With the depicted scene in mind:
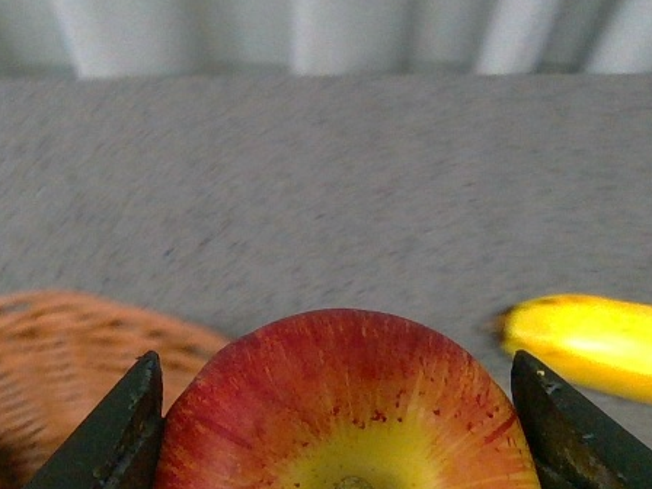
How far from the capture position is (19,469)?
213 millimetres

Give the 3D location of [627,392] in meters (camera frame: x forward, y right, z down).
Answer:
(0.248, 0.123, 0.060)

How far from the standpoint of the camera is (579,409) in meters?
0.085

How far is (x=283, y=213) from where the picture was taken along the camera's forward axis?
31.0 cm

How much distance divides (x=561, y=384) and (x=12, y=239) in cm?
28.7

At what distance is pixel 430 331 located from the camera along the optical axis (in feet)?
0.305

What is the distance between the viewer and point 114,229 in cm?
30.0

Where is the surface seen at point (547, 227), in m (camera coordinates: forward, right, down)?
(0.314, 0.115, -0.009)

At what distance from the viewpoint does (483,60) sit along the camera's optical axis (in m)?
0.387

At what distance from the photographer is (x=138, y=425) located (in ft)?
0.264

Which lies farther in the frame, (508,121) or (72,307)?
(508,121)

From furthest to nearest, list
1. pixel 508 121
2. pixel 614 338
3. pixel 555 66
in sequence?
1. pixel 555 66
2. pixel 508 121
3. pixel 614 338

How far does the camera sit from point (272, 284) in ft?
0.931

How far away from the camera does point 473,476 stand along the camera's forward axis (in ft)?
0.268

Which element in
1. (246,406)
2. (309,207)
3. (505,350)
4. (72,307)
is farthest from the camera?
(309,207)

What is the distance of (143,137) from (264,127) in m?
0.073

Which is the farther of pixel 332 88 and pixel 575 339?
pixel 332 88

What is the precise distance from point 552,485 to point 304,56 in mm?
327

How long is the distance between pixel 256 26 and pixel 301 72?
4.2 cm

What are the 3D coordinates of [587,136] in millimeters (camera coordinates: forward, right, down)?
(355, 153, -64)

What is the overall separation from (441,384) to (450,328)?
19.4 centimetres

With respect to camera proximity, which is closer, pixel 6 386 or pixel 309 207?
pixel 6 386

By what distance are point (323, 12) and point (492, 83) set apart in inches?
4.66
